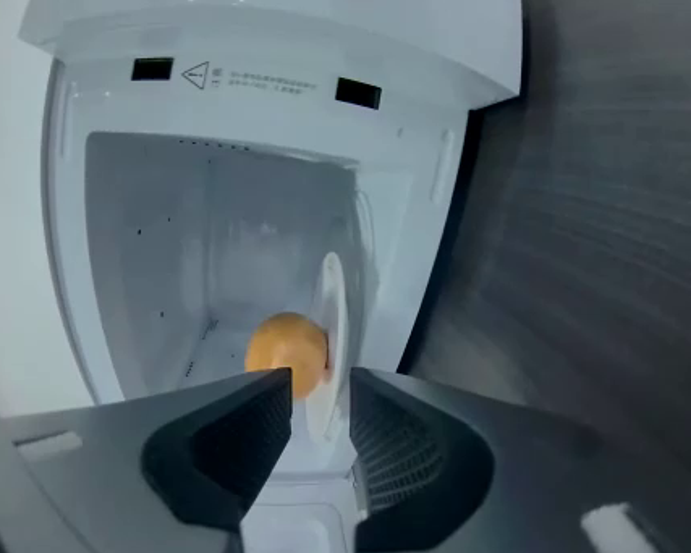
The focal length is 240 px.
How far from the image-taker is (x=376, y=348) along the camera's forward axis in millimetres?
172

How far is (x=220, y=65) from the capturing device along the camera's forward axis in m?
0.08

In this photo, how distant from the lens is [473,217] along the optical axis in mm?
137

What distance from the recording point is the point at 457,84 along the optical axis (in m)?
0.09

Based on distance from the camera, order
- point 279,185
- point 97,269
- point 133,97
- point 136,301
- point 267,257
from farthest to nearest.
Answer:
point 267,257
point 279,185
point 136,301
point 97,269
point 133,97

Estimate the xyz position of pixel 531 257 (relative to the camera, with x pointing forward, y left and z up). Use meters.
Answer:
(0.101, -0.087, 0.007)

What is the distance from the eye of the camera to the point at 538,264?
0.10 metres

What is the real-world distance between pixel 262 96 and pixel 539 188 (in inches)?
5.37

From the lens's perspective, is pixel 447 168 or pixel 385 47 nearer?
pixel 385 47

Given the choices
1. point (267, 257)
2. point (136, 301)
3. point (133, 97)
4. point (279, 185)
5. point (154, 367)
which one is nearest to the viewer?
point (133, 97)

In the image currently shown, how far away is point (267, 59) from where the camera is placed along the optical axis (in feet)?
0.27

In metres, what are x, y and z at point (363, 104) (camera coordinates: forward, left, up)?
(0.102, -0.010, 0.083)

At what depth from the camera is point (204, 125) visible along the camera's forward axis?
3.55 inches

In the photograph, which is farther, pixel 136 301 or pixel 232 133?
pixel 136 301

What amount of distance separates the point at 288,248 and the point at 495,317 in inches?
12.35

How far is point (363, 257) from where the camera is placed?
18.5 cm

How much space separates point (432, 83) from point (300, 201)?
27.1 cm

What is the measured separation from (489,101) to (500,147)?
0.03 m

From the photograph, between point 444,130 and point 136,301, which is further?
point 136,301

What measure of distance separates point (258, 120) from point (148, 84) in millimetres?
60

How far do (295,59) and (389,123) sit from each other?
0.06 metres

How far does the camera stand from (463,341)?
0.457ft

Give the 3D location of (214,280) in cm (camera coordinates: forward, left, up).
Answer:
(36.7, 21.4, -1.0)
